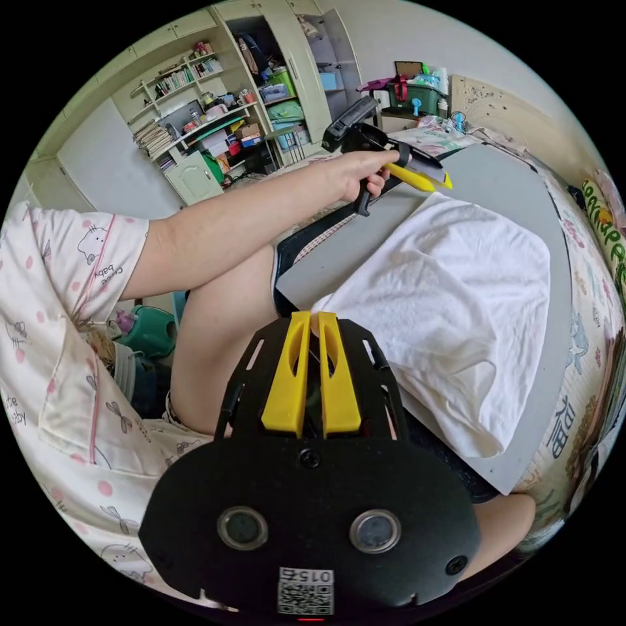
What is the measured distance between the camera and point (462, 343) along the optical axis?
0.657 feet

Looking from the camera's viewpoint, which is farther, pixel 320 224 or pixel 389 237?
pixel 320 224

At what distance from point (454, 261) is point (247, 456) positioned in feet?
1.153

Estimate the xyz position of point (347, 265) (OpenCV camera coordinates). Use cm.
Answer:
(5.9, -8.7, 30.1)

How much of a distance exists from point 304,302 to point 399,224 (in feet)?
0.830

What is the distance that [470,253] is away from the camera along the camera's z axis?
24.2 centimetres

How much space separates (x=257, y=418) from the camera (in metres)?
0.060

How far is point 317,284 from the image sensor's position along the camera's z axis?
0.292m

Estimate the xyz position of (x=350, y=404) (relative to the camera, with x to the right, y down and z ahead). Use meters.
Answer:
(0.014, 0.033, 0.065)

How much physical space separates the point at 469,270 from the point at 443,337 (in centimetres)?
13.1

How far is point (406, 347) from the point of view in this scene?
22.1 cm

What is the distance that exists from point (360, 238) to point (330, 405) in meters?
0.326

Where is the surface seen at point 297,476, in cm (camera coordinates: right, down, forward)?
(-0.4, 4.4, 4.0)

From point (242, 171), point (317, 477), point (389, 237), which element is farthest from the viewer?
point (242, 171)

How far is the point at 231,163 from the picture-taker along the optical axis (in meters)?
1.868

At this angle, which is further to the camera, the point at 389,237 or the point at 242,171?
the point at 242,171

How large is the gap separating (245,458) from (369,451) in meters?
0.037

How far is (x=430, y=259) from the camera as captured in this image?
0.253 metres

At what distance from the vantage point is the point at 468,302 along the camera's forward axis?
206 mm

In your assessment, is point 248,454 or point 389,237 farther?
point 389,237

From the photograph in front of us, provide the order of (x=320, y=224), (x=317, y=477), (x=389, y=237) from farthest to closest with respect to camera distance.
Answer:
1. (x=320, y=224)
2. (x=389, y=237)
3. (x=317, y=477)

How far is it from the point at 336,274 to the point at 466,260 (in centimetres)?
23.1

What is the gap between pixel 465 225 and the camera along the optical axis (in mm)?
268
